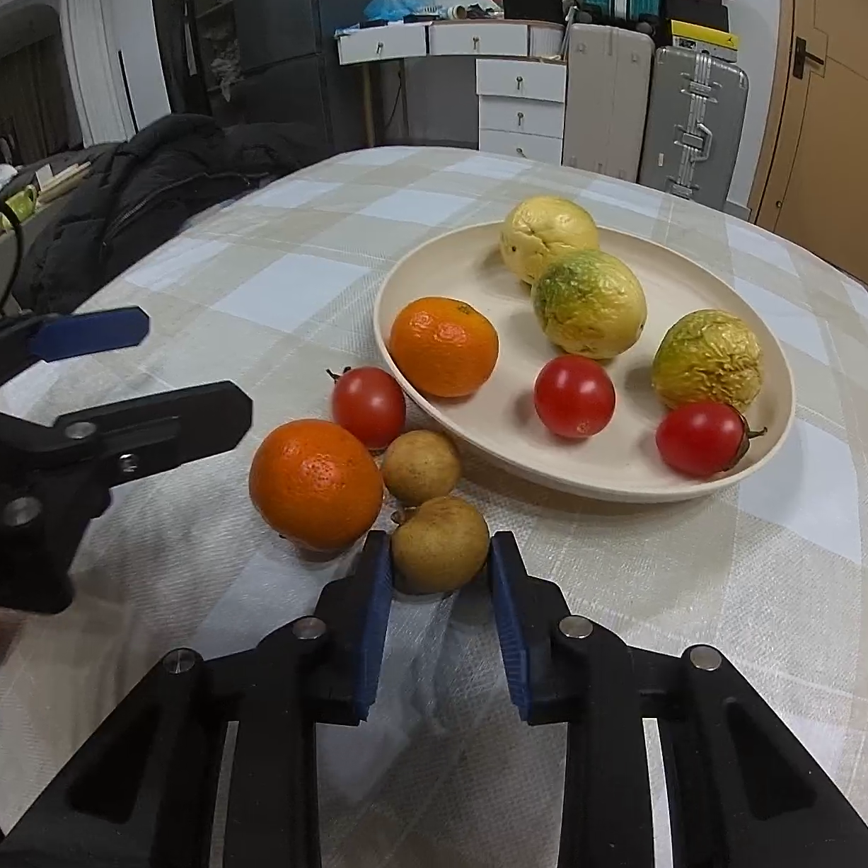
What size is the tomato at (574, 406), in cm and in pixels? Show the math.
Real size ≈ 2.9 cm
Endpoints: (574, 356), (574, 438)
Apparent size = 438 − 356 = 82 px
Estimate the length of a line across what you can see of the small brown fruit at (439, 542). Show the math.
Real size ≈ 2.5 cm
Endpoints: (428, 501), (453, 589)
Apparent size = √((453 − 428)² + (589 − 501)²) = 91 px
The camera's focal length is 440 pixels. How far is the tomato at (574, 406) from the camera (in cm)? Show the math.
Distance = focal length × real size / apparent size = 440 × 2.9 / 82 = 15.6 cm
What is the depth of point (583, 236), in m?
0.189
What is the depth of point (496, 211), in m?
0.315
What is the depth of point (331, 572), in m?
0.132
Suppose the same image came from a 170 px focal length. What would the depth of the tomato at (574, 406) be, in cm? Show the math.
Distance = focal length × real size / apparent size = 170 × 2.9 / 82 = 6.0 cm
